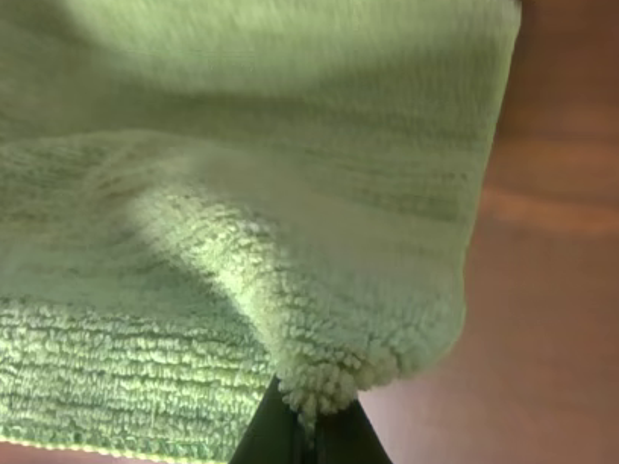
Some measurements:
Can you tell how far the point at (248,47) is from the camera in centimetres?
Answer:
26.4
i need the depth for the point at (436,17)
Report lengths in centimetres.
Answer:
24.5
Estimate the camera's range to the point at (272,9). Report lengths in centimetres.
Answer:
25.9
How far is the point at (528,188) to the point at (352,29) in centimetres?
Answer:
12.0
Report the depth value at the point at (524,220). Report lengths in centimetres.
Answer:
24.6
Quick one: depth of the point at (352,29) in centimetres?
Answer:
25.4
